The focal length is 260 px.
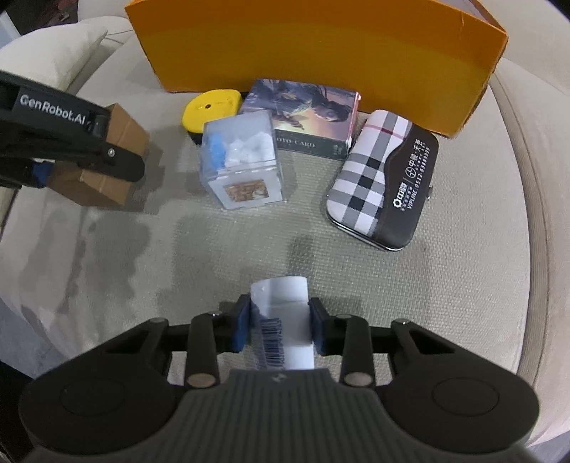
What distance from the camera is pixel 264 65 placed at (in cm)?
18.6

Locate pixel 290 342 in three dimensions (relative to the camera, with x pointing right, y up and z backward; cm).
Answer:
(0.6, -4.7, -11.3)

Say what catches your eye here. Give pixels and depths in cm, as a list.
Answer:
- orange box wall (321, 53): 16.2 cm
- barcode (280, 320): 11.5 cm

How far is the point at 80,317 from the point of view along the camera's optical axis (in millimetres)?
153

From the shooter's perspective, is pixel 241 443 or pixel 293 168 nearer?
pixel 241 443

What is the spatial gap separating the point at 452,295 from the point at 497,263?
5.3cm

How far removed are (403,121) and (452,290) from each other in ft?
0.44

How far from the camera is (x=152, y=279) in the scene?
168 mm

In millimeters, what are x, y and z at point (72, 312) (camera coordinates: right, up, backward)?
(-162, -59, -155)

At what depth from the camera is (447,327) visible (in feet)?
0.46

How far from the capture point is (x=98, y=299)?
15.9cm

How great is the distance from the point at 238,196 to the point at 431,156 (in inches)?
5.69

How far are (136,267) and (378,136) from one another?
19.9cm

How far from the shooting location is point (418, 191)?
0.16 metres

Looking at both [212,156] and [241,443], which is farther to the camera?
[212,156]

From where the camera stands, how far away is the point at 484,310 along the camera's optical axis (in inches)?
5.57

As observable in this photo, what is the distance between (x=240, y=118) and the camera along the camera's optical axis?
162mm
